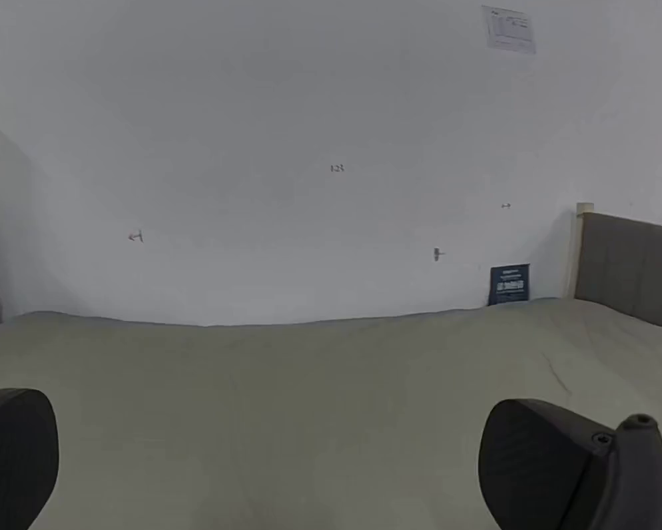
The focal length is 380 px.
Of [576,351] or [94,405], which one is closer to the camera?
[94,405]

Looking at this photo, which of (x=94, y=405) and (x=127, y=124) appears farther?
(x=127, y=124)

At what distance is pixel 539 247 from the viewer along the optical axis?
4.296 feet

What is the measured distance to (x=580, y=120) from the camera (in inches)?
48.22

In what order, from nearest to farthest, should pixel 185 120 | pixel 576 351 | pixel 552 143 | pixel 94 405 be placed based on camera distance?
pixel 94 405 → pixel 576 351 → pixel 185 120 → pixel 552 143

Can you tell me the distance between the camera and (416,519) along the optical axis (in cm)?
44.3

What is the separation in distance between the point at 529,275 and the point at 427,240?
46.3 centimetres

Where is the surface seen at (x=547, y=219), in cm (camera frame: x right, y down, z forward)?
(82.4, -14.9, 129.0)

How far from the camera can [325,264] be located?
3.920 ft

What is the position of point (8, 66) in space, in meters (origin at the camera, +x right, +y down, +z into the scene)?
(-1.121, -0.683, 0.863)

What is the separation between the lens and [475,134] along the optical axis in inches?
46.21

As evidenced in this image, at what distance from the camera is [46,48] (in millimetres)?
879

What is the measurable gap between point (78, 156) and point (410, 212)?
1102mm

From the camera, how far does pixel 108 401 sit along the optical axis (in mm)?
647

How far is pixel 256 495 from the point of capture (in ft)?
1.57

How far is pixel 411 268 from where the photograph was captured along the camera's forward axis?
124.3 centimetres

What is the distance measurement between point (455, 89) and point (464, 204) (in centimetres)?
38.4

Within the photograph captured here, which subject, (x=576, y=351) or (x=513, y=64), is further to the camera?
(x=513, y=64)

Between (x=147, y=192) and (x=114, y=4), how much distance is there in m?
0.66

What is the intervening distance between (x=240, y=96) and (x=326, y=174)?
1.164 ft

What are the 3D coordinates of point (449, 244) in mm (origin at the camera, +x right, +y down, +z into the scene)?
(400, -64, 1247)

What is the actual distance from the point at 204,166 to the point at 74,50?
0.63 m

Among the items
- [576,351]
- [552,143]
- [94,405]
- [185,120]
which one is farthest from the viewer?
[552,143]
